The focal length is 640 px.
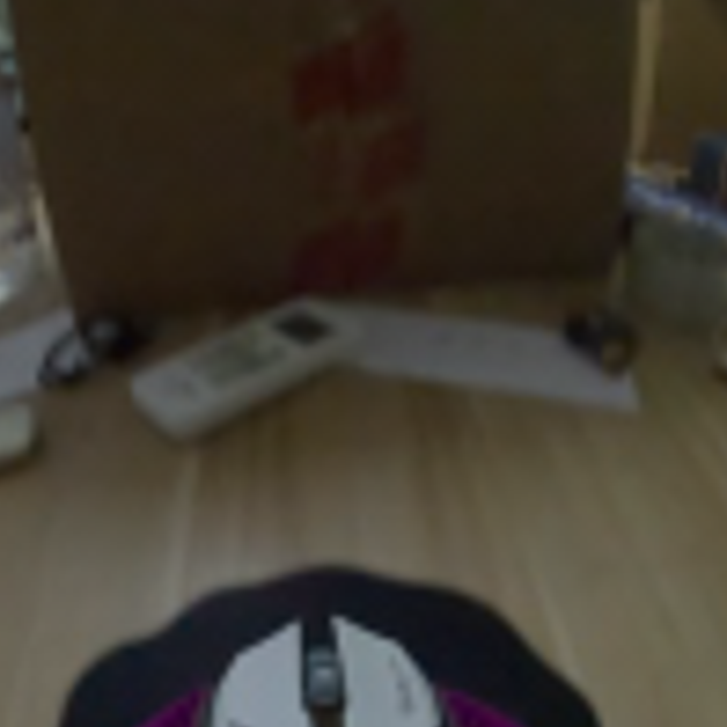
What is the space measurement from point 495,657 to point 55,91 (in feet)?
1.230

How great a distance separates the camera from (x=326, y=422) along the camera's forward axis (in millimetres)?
327

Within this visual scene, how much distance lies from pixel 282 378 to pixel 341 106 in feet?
0.569

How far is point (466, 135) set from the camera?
15.88 inches

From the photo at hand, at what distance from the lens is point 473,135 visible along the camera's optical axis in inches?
15.93

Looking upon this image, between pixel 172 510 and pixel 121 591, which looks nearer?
pixel 121 591

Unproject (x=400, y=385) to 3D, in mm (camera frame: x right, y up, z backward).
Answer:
(21, -12, -356)

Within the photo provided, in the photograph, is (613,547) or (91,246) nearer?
(613,547)

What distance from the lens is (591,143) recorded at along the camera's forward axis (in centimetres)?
42.5

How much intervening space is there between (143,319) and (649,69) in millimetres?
1945

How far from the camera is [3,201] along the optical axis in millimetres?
457

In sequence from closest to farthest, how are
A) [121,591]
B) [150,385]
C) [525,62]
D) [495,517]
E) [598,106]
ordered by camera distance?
[121,591]
[495,517]
[150,385]
[525,62]
[598,106]

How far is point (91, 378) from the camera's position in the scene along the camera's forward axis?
1.206 ft

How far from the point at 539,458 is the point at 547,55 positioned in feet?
0.882

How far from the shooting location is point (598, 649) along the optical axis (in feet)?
0.691

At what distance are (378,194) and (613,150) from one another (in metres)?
0.182

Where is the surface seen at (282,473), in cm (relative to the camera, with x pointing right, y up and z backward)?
(-3.7, -5.1, -29.4)

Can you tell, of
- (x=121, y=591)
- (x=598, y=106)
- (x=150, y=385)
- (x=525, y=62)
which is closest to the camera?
(x=121, y=591)

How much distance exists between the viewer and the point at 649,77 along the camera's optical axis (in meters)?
1.758

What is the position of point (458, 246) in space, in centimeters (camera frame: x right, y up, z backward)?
(6.8, 8.4, -44.8)

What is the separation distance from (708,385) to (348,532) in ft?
0.820

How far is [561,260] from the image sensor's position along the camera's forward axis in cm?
47.4
